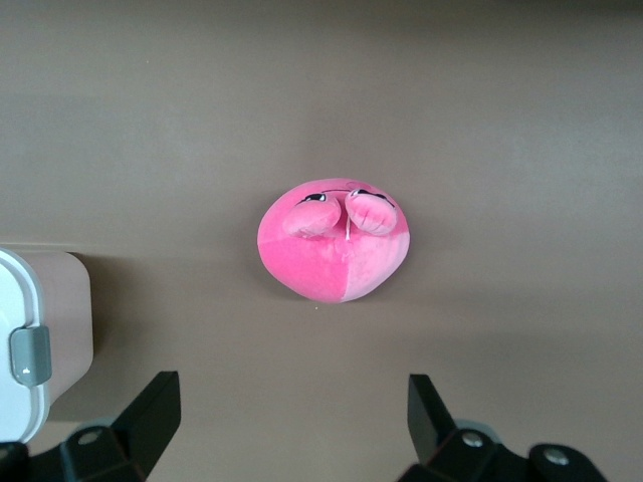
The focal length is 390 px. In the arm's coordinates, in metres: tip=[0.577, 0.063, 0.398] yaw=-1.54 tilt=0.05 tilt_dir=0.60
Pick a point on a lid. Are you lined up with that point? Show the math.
Lid: pixel (25, 351)
Where the gripper would land: (319, 277)
Error right in the picture ≈ -0.317 m
Error up in the picture ≈ -0.073 m
Picture right, in the arm's axes = (cos(yaw), sin(yaw)) = (cos(-1.54), sin(-1.54)) = (0.031, -1.000)
Picture up, in the arm's axes = (-sin(yaw), cos(yaw)) = (1.000, 0.031)
Move = error right * picture right + error up * picture up = -0.317 * (0.031, -1.000) + (-0.073) * (1.000, 0.031) = (-0.083, 0.315) m
New position = tip + move = (0.577, 0.063) + (-0.083, 0.315) = (0.494, 0.378) m
Length of the move = sqrt((-0.083)^2 + 0.315^2) = 0.326 m
Lined up (within 0.02 m)? 0.326 >= 0.02, so no
